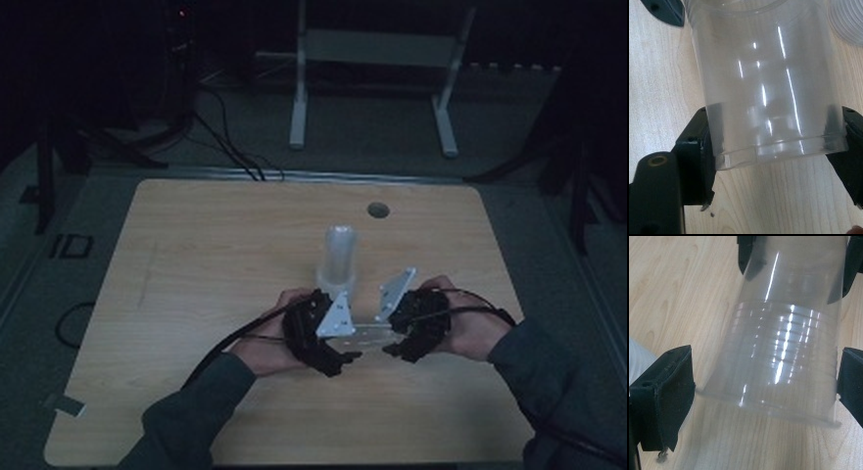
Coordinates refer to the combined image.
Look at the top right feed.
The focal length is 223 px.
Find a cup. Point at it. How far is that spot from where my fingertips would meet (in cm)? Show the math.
Where the fingertips would meet: at (770, 124), depth ≈ 11.2 cm
Cup: at (766, 86), depth ≈ 7.4 cm
Forward = object depth - fingertip depth = 7.4 - 11.2 = -3.8 cm
Right of the fingertips ≈ -0.4 cm
Down from the fingertips ≈ -1.5 cm
Distance = √(forward² + right² + down²) = √((-3.8)² + (-0.4)² + (-1.5)²) = 4.1 cm
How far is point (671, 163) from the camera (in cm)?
6.4
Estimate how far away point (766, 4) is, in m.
0.076
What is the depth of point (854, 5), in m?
0.165
